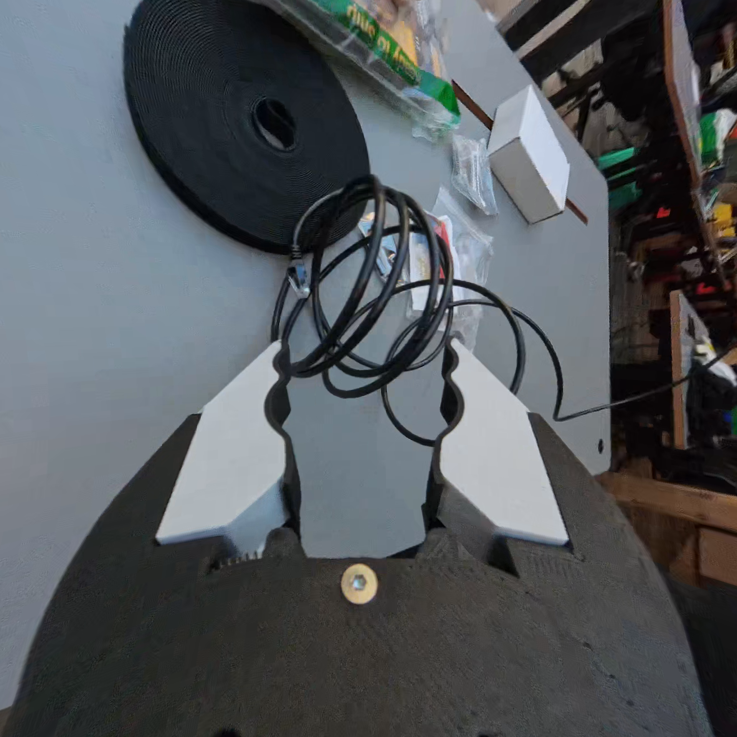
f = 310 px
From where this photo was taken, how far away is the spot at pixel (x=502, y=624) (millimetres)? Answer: 46 millimetres.
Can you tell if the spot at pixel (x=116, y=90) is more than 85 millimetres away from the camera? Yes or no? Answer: Yes.
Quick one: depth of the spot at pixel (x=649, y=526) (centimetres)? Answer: 422.5 centimetres.
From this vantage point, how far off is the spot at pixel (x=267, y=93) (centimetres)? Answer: 24.0 centimetres.
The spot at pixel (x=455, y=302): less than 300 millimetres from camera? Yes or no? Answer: No.
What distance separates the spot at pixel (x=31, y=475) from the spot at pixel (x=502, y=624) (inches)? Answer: 9.5 inches.
